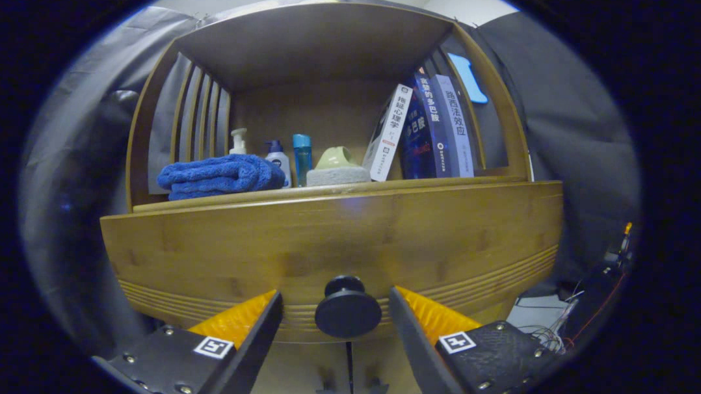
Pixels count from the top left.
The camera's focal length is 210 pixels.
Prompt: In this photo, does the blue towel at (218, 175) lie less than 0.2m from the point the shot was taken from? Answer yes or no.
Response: no

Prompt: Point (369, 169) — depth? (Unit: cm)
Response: ~40.8cm

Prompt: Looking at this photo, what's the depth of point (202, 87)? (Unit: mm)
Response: ~338mm

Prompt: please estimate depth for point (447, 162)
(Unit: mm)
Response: ~377mm

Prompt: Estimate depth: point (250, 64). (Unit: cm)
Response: ~38.2cm

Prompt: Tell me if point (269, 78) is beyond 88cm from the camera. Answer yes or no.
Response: no

